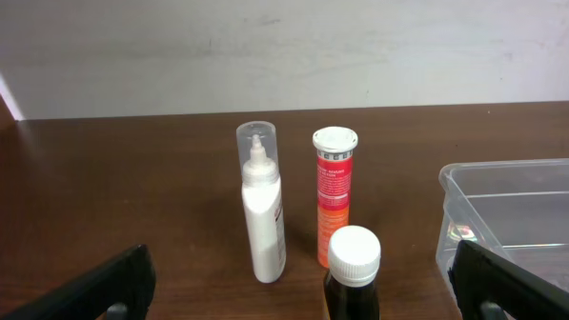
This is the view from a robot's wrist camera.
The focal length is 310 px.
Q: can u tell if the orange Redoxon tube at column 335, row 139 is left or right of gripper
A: Right
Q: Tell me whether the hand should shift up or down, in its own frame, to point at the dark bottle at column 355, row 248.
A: Down
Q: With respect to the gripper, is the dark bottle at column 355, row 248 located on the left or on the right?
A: Right
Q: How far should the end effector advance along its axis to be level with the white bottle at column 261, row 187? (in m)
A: 0.135 m
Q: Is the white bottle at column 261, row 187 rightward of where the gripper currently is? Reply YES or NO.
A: NO
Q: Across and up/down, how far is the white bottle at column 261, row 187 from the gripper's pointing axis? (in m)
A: Left: 0.034 m / down: 0.062 m
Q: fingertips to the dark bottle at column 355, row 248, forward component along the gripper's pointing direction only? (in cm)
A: 6.2 cm
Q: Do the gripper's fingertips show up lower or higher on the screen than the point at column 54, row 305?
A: Higher
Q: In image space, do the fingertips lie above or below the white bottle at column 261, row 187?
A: Below
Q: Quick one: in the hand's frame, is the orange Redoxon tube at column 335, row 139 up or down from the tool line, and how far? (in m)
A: Down: 0.025 m
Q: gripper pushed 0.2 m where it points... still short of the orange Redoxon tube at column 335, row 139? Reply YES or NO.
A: NO
